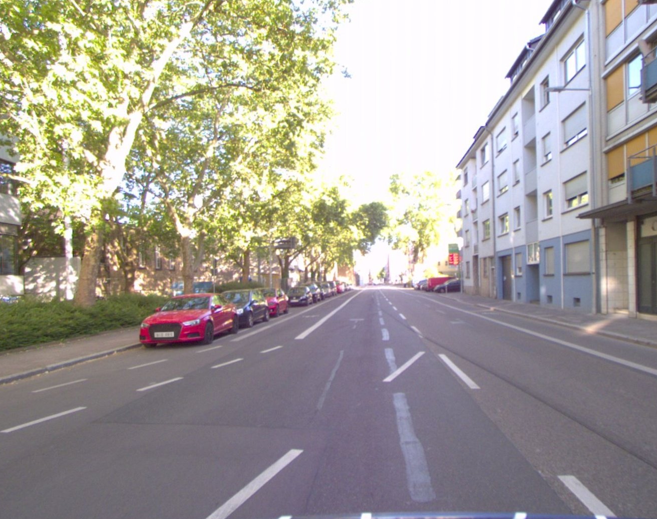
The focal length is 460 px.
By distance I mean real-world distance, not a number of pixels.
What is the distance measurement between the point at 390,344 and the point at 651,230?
9282mm

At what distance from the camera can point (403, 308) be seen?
25.7 meters

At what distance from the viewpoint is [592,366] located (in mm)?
8195

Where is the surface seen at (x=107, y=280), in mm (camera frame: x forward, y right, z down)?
(43059, -19616, 1983)

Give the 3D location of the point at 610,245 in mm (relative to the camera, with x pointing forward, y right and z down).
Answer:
(15999, 10462, -480)

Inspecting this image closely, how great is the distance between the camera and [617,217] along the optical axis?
50.3 feet

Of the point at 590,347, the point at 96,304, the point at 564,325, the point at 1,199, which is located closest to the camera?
the point at 590,347

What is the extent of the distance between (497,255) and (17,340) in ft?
91.2

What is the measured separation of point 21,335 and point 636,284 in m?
17.9

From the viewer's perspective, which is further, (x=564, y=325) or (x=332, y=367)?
(x=564, y=325)

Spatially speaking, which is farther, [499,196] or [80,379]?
[499,196]

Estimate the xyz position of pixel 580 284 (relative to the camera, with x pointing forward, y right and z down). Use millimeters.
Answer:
(18295, 10667, 1054)

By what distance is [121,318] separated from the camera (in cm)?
1634

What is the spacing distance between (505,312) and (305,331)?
10.9m

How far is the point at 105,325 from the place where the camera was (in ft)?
49.8

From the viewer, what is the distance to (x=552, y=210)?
74.8 feet

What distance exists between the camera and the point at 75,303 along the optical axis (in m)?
15.6

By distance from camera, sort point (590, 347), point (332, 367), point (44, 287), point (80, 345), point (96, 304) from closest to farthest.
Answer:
point (332, 367) < point (590, 347) < point (80, 345) < point (96, 304) < point (44, 287)

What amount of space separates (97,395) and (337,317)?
573 inches

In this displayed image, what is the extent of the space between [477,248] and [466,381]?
32.4m

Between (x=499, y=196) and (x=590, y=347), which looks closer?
(x=590, y=347)

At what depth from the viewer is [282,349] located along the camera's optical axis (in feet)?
38.9

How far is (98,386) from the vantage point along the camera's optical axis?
8481 mm
